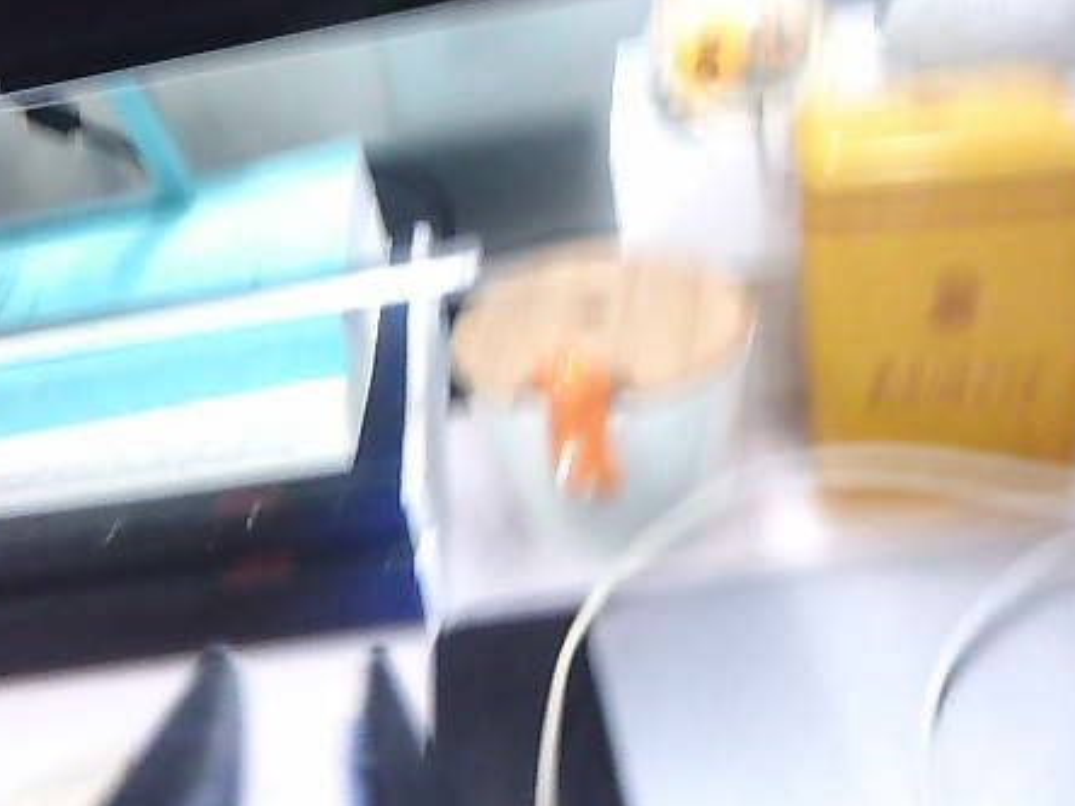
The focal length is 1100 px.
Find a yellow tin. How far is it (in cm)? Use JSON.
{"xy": [943, 185], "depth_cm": 33.2}
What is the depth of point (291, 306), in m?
0.40
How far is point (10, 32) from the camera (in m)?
0.42
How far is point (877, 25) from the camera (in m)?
0.43
